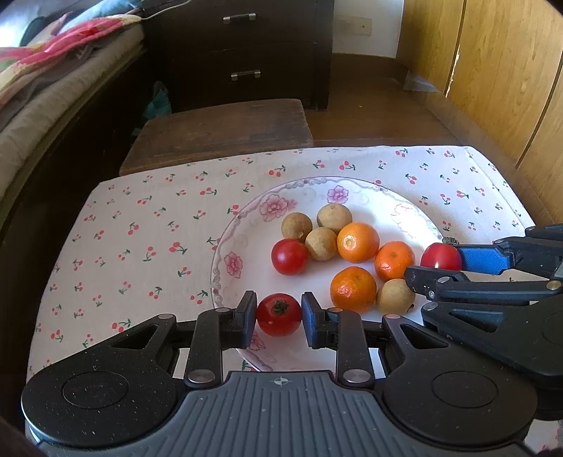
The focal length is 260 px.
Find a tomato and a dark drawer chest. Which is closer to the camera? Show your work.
Tomato: at (278, 313), depth ≈ 13.8 cm
Dark drawer chest: at (214, 51), depth ≈ 62.4 cm
Depths: 13.8 < 62.4
Closer to the camera: tomato
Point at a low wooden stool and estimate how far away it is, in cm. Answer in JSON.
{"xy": [247, 127], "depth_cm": 35.3}
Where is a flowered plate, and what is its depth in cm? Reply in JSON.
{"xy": [241, 267], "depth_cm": 20.1}
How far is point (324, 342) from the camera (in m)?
0.101
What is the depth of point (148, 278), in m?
0.214
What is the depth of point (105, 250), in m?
0.234
